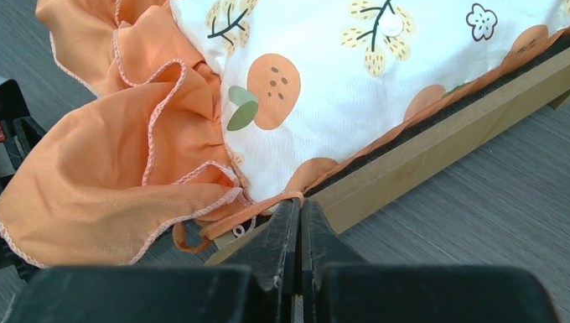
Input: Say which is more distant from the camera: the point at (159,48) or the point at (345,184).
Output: the point at (159,48)
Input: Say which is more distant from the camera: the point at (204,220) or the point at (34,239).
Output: the point at (204,220)
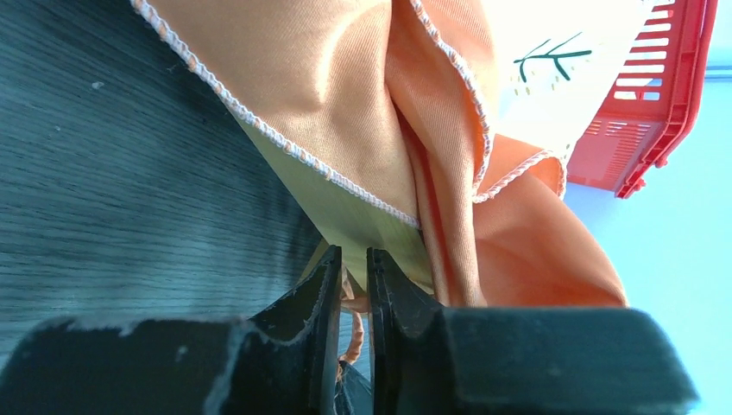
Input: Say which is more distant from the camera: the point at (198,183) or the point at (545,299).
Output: the point at (198,183)
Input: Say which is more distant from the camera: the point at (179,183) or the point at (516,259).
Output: the point at (179,183)
